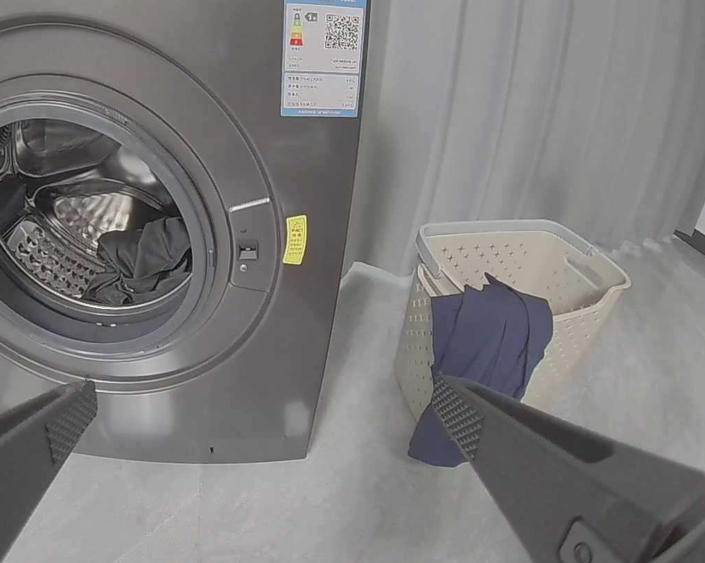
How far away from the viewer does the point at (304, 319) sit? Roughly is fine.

about 41cm

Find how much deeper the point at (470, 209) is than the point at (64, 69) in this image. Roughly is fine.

about 87cm

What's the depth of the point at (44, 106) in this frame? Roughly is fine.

about 20cm

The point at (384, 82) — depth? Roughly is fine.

about 85cm

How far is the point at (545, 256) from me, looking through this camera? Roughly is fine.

about 82cm

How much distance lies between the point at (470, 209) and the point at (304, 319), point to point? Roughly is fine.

about 81cm

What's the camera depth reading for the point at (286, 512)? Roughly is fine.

about 57cm

